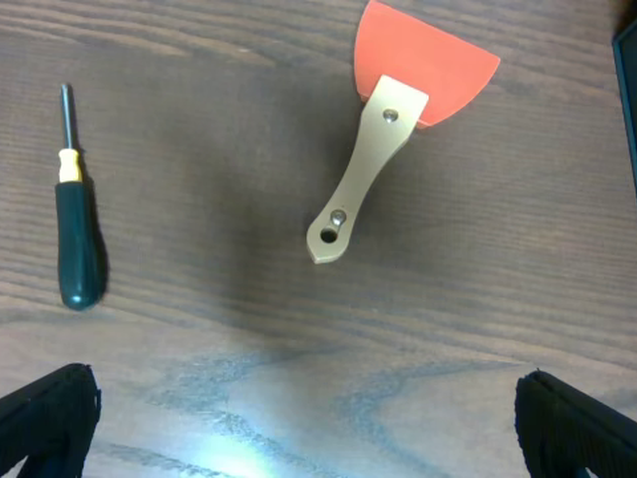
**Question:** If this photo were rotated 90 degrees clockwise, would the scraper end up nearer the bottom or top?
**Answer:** bottom

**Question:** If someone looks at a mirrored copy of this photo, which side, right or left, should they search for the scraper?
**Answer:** left

